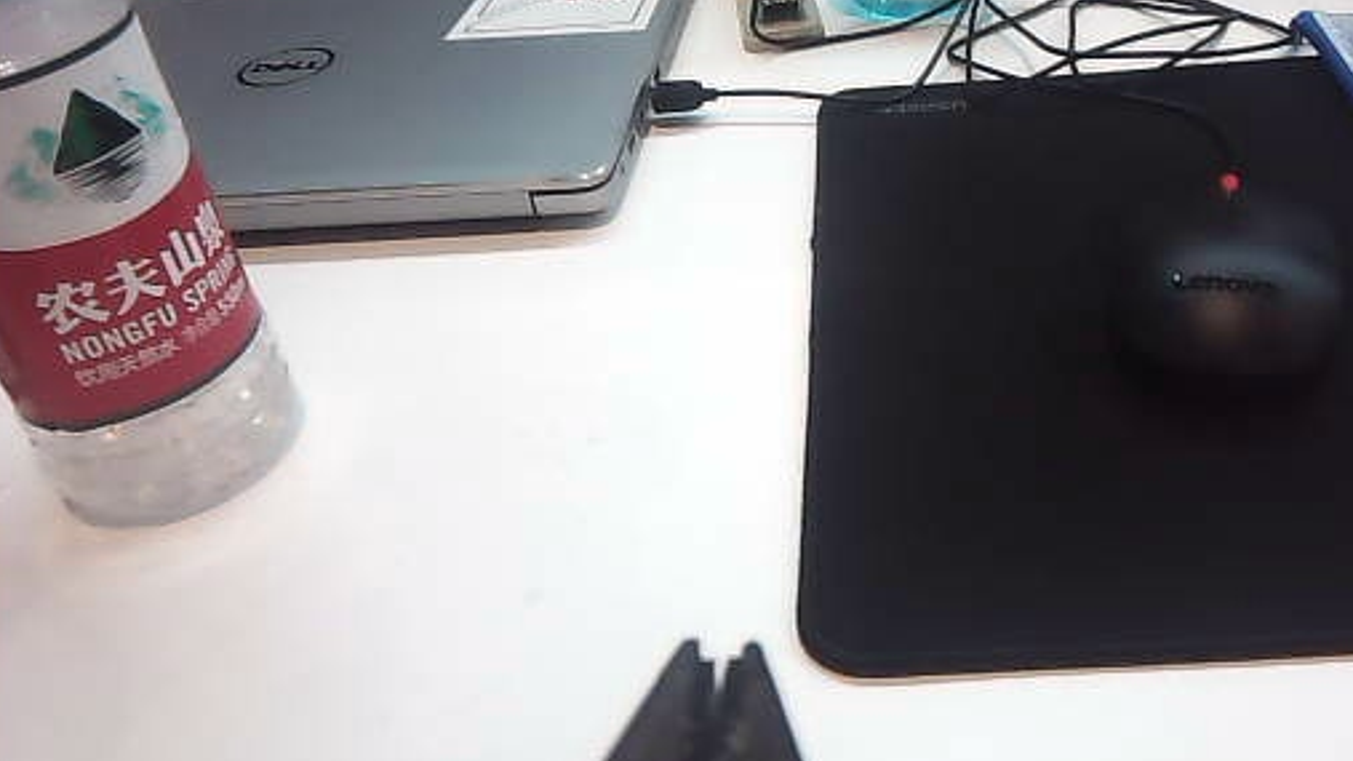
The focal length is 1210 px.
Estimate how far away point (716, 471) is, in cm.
32.1
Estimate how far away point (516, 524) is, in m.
0.310
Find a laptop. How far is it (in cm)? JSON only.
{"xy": [463, 97], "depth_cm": 48.3}
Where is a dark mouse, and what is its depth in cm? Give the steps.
Location: (1228, 289)
Endpoints: (1116, 285), (1340, 285)
Apparent size = 1340 - 1116 = 224 px
Actual size: about 5.7 cm
Depth = focal length * actual size / apparent size = 1210 * 5.7 / 224 = 30.8 cm
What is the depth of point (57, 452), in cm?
30.9
